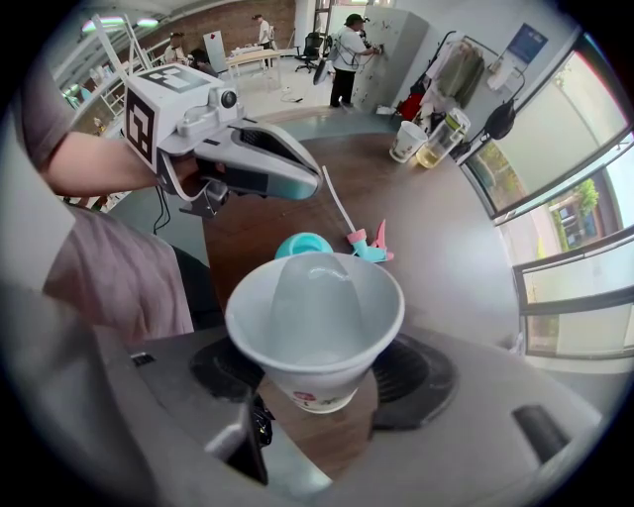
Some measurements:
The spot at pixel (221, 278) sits 220 millimetres from the camera.
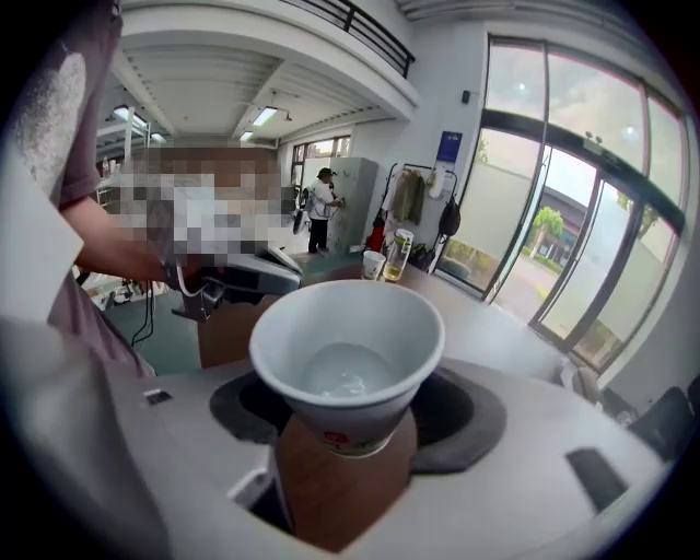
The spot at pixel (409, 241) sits 524 millimetres from the camera.
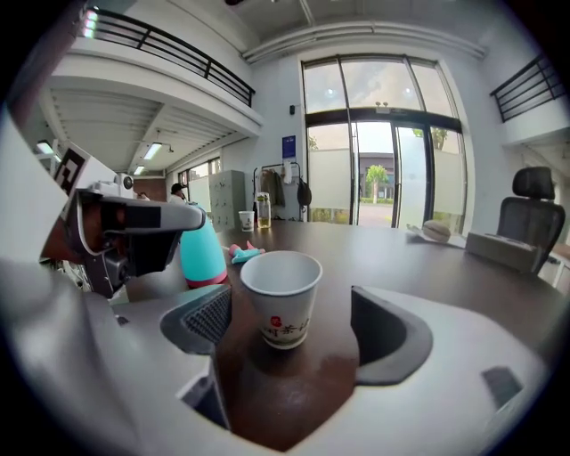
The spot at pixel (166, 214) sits 91 millimetres from the camera.
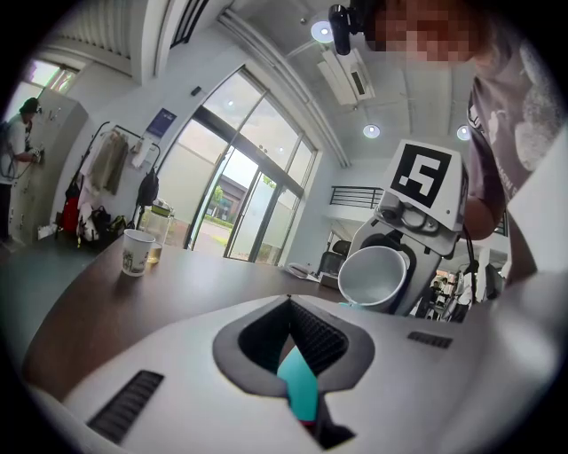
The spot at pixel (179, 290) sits 239 millimetres from the camera.
